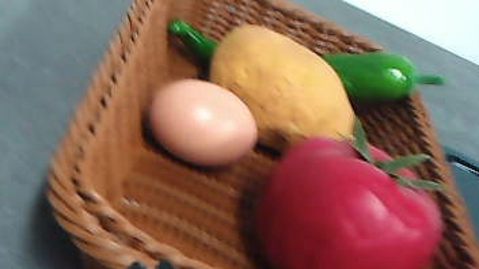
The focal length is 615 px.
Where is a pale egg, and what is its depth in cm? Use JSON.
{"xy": [203, 120], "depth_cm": 31.0}
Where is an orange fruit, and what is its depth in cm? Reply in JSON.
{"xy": [282, 82], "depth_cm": 34.2}
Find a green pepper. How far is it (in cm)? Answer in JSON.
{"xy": [369, 73], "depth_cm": 39.5}
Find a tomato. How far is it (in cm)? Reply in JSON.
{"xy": [346, 227], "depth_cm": 24.6}
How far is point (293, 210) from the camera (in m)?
0.26
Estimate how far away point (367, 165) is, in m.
0.26
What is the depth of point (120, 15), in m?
0.46
